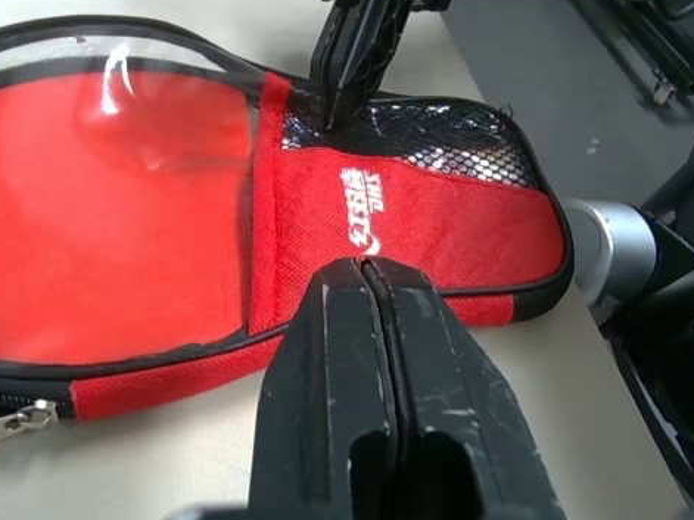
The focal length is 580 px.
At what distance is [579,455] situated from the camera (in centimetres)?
20.3

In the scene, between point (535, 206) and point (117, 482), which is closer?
point (117, 482)

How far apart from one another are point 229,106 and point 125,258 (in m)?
0.088

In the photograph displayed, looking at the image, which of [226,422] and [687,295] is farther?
[687,295]

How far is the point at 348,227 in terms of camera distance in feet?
0.743

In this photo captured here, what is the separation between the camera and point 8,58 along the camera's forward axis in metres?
0.237

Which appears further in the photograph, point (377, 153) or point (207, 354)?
point (377, 153)

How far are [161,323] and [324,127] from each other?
115 millimetres

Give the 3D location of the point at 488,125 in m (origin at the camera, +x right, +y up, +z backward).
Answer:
(0.067, 0.064, -0.274)

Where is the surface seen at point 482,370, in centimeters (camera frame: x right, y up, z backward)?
(1.6, -1.3, -6.8)

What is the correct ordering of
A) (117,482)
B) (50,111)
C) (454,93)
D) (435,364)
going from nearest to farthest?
(435,364)
(117,482)
(50,111)
(454,93)

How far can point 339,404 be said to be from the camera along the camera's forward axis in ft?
0.199

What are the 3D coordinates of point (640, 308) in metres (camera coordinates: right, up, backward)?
(0.192, -0.032, -0.390)

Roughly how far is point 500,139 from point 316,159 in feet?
0.296

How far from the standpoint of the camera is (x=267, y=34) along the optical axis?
1.022 feet

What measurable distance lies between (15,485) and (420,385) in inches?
6.01

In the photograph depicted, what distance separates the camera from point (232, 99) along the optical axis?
10.04 inches

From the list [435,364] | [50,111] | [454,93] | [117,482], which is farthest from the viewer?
[454,93]

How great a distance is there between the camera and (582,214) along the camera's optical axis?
0.399 meters

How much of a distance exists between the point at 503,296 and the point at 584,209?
0.695 ft

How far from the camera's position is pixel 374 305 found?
75mm

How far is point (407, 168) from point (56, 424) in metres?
0.166

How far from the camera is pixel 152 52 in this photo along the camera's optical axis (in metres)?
0.256
